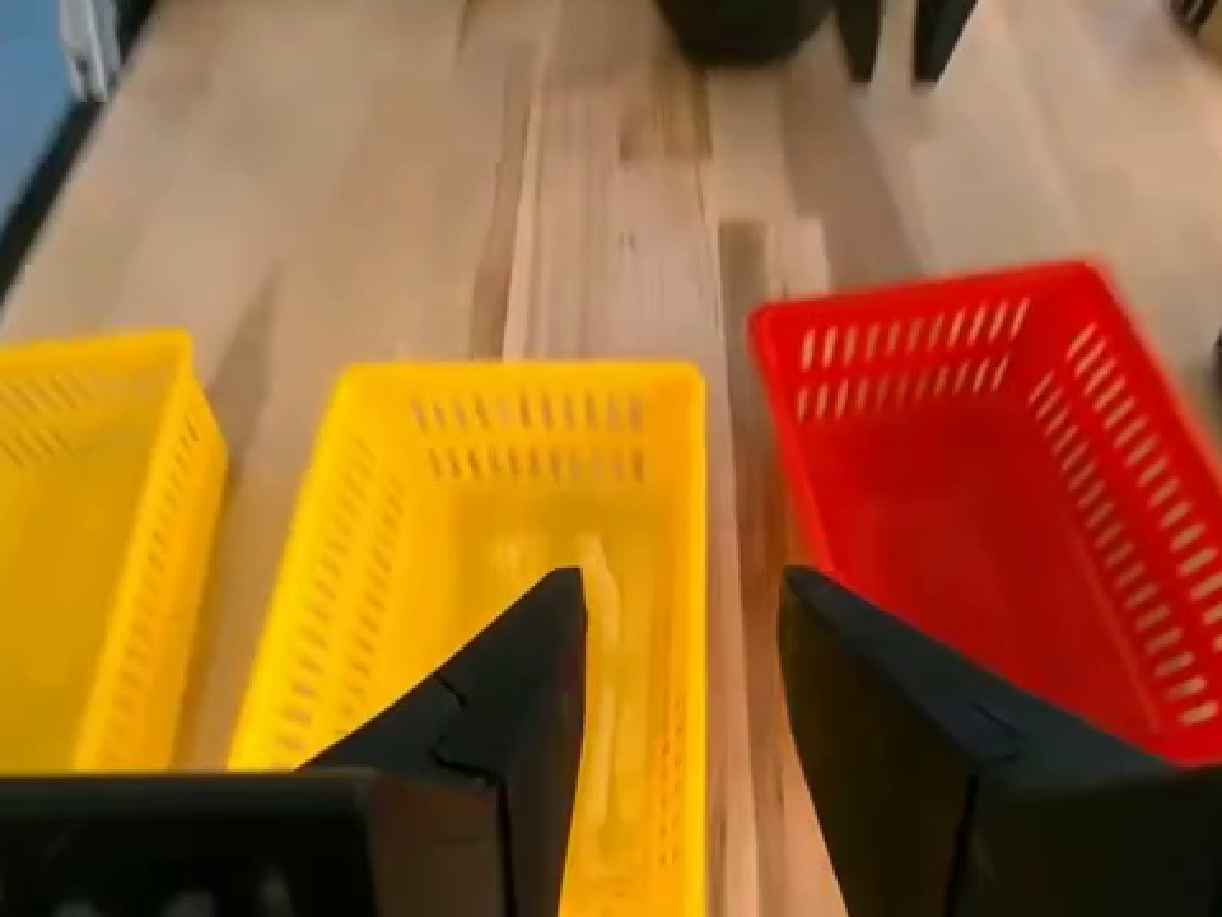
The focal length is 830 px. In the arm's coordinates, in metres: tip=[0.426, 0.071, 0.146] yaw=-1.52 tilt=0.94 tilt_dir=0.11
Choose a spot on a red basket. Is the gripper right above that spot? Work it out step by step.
Red basket: at (1022, 513)
Where the gripper would land: (687, 778)
Gap right in the image ~ 0.117 m
Gap up in the image ~ 0.094 m
Image right, in the arm's axes = (cos(yaw), sin(yaw)) = (cos(-1.52), sin(-1.52)) = (0.051, -0.999)
Image up, in the arm's axes = (-sin(yaw), cos(yaw)) = (0.999, 0.051)
Move = gap right * image right + gap up * image up = 0.117 * (0.051, -0.999) + 0.094 * (0.999, 0.051) = (0.100, -0.112) m
Target = tip + move = (0.426, 0.071) + (0.100, -0.112) = (0.526, -0.041) m
Distance to move = sqrt(0.100**2 + (-0.112)**2) = 0.150 m
Lined up (within 0.02 m)? 0.150 >= 0.02, so no
